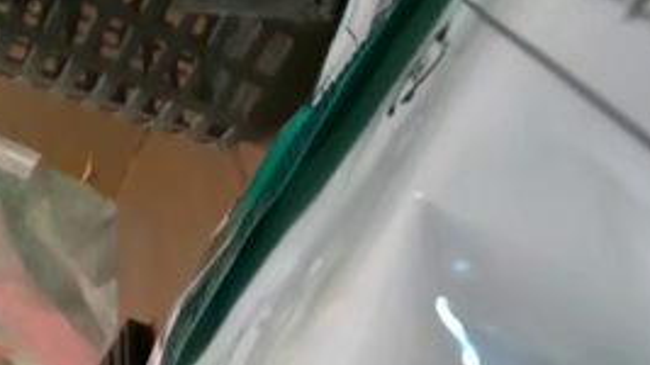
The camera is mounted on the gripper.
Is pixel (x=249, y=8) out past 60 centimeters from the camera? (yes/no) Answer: No
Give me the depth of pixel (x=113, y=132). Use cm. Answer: 94.7
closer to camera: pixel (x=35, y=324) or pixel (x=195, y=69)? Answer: pixel (x=195, y=69)
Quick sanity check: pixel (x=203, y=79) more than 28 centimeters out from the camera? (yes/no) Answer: Yes
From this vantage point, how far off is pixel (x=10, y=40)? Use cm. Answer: 45.3
